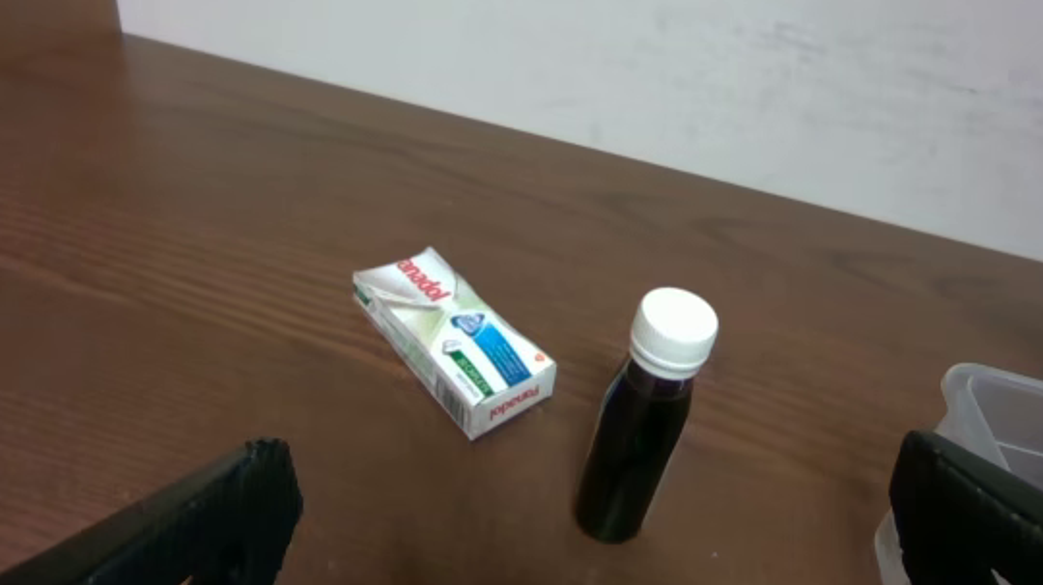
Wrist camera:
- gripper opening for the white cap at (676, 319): 1.1 in.
